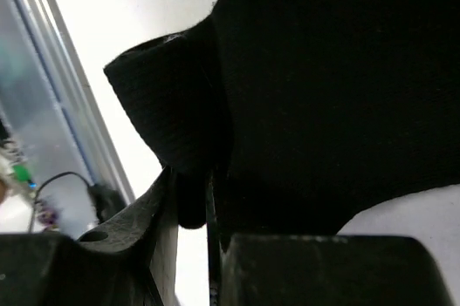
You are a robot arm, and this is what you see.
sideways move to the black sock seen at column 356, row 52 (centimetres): right: 4.5
